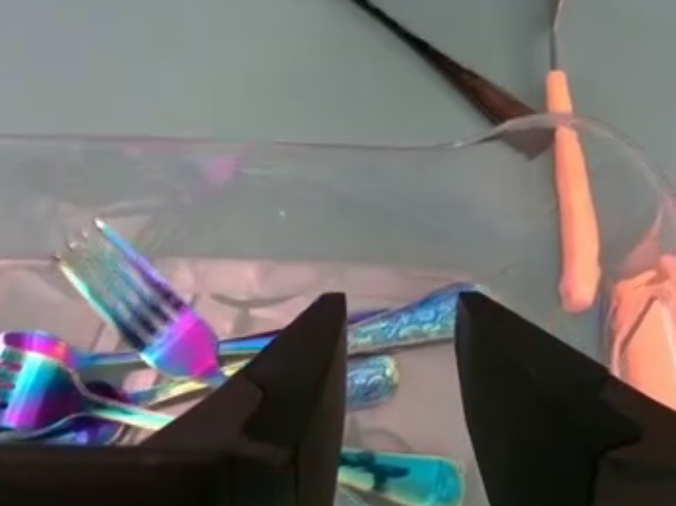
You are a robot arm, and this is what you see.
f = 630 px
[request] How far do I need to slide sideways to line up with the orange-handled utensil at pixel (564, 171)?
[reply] 3.5 in to the right
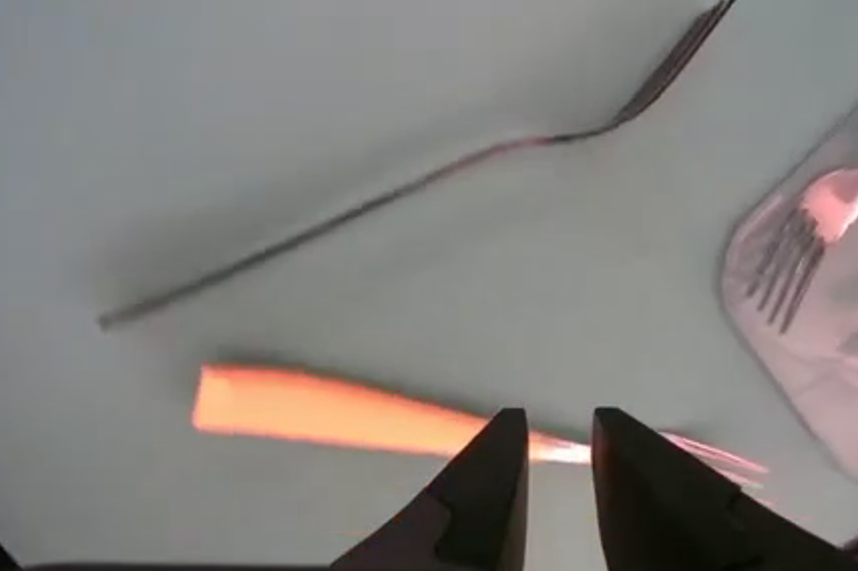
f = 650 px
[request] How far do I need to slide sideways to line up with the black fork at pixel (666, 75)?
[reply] 1.7 in to the right
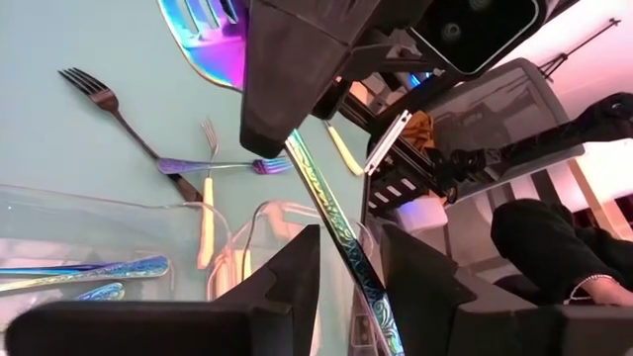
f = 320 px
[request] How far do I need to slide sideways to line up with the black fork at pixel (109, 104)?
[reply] 9.8 in to the left
